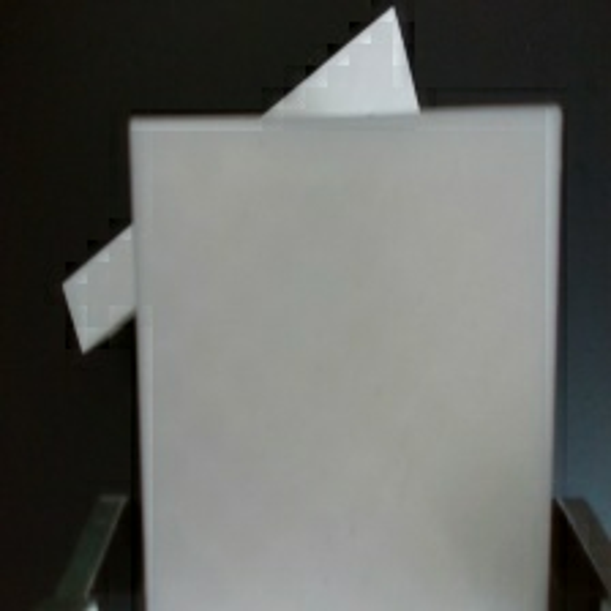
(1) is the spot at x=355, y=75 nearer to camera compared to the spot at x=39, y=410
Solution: Yep
